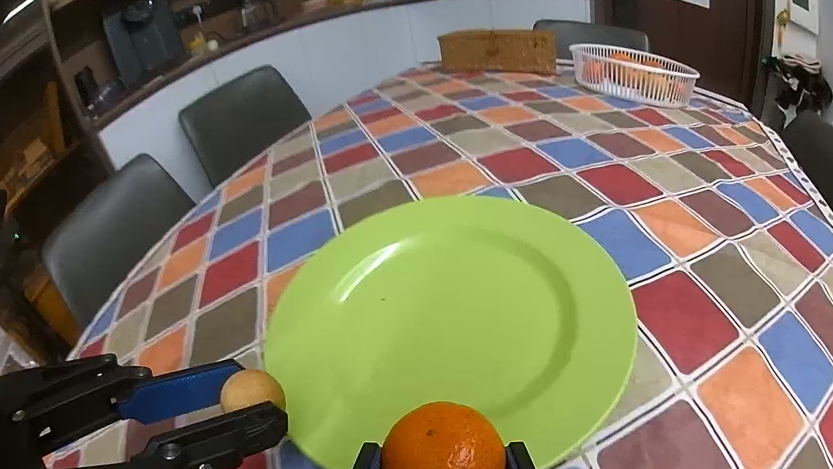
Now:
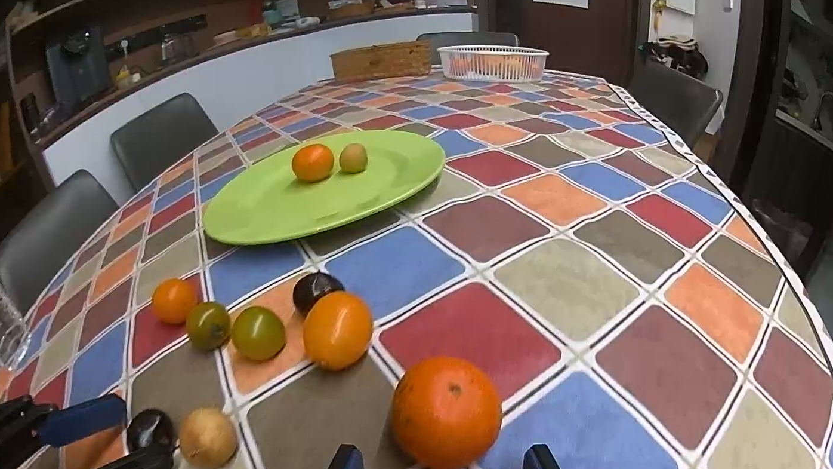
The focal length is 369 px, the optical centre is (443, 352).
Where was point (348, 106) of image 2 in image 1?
[465, 115]
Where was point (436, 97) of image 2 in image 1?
[577, 120]
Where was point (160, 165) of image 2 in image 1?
[237, 147]
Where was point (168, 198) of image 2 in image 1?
[227, 236]
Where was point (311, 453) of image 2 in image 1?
out of view
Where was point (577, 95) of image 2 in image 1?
[734, 139]
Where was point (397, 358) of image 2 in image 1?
out of view
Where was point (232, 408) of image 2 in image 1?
out of view
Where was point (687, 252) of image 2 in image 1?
out of view
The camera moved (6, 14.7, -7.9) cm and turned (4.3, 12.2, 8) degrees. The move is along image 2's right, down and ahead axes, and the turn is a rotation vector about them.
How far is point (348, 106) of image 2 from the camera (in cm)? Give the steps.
In image 1: (465, 115)
Lens distortion: too large to triangulate
Estimated depth ≈ 53.8 cm
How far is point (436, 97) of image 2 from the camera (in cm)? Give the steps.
In image 1: (577, 120)
Lens distortion: too large to triangulate
Estimated depth ≈ 52.4 cm
